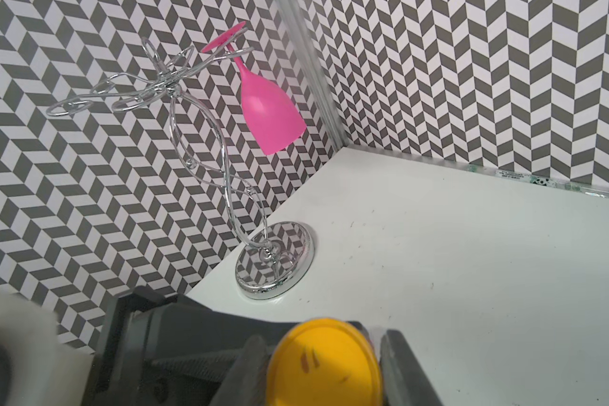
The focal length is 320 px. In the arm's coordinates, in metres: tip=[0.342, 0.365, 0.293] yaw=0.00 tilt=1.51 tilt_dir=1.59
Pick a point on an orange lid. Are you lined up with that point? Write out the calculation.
Orange lid: at (323, 381)
Spot straight below the gripper: below the picture
Gap right in the picture ≈ 0.001 m
Gap up in the picture ≈ -0.009 m (measured parallel to the ground, though from here the point appears above the landing spot)
Picture right, in the arm's axes = (cos(yaw), sin(yaw)) = (cos(0.00), sin(0.00)) = (1.000, 0.000)
Picture up, in the arm's axes = (-sin(yaw), cos(yaw)) = (0.000, 1.000)
Move = gap right × picture right + gap up × picture up = 0.001 × (1.000, 0.000) + (-0.009) × (0.000, 1.000) = (0.001, -0.009) m
Goal = tip + move = (0.342, 0.365) + (0.001, -0.009) = (0.343, 0.356) m
Distance to move = √(0.001² + (-0.009)²) = 0.009 m
Lined up (within 0.02 m)? 0.009 < 0.02, so yes
